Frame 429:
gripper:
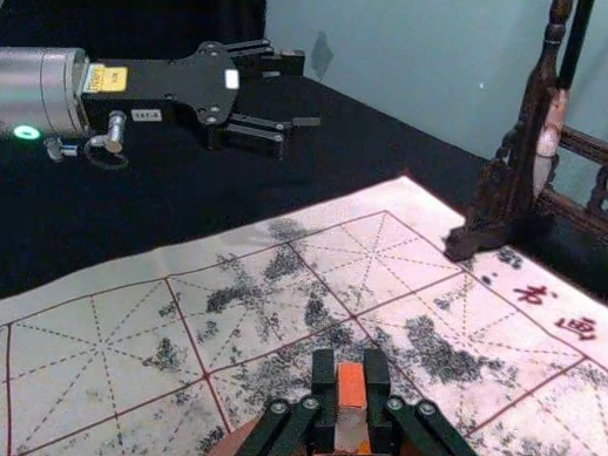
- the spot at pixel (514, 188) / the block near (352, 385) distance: 0.24 m
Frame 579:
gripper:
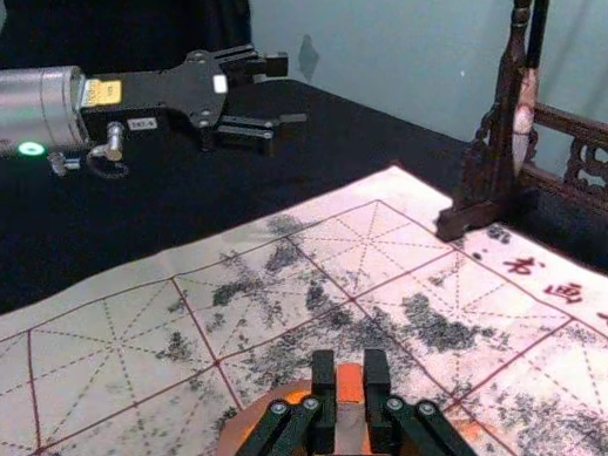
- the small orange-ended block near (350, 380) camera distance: 0.15 m
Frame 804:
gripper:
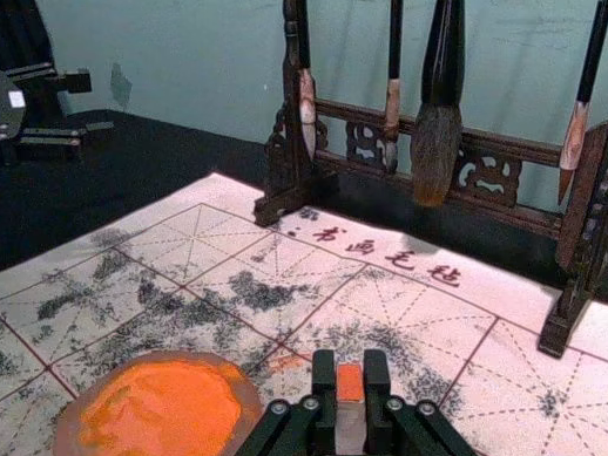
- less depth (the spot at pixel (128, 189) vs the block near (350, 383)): The block near (350, 383)
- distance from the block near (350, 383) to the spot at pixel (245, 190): 0.35 m
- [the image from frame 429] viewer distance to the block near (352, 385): 0.15 m
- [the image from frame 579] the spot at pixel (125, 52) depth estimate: 0.82 m
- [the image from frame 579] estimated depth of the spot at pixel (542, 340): 0.27 m
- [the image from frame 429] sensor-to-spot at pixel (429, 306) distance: 0.31 m
